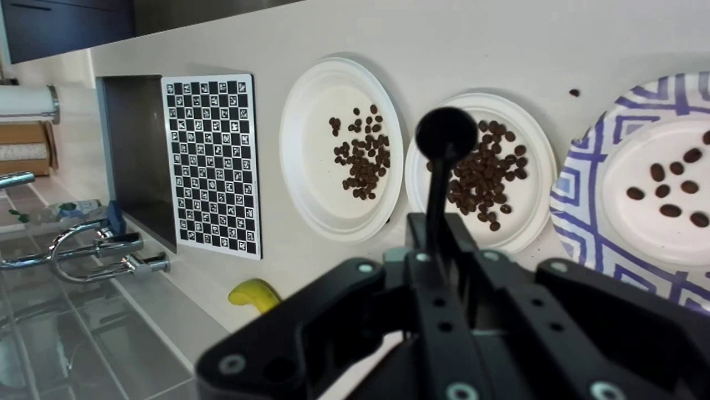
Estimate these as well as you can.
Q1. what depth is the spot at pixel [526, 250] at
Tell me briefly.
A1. Estimated at 14.0 inches.

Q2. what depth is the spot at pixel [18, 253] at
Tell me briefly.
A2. Estimated at 43.0 inches.

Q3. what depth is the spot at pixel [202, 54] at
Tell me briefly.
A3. Estimated at 28.5 inches.

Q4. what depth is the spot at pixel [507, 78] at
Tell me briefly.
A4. Estimated at 13.6 inches.

